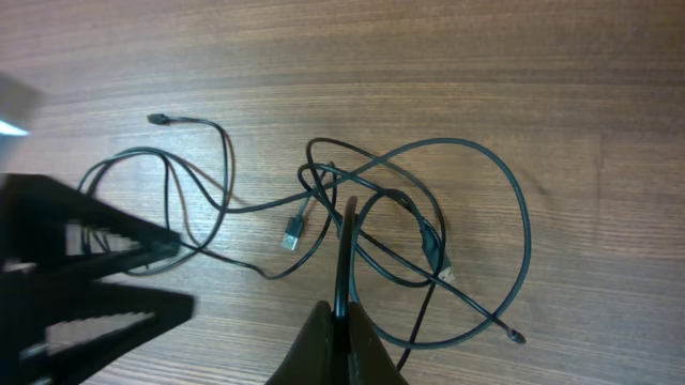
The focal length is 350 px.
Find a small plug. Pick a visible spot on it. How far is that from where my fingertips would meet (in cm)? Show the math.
Where the fingertips would meet: at (338, 319), depth ≈ 9.5 cm
Small plug: at (295, 224), depth ≈ 32.7 cm
Forward = object depth - fingertip depth = 32.7 - 9.5 = 23.2 cm
Right of the fingertips ≈ -4.0 cm
Down from the fingertips ≈ -0.4 cm
Total distance = √(forward² + right² + down²) = √(23.2² + (-4.0)² + (-0.4)²) = 23.5 cm
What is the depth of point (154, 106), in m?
0.380
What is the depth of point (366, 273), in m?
0.311
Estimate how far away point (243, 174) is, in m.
0.347
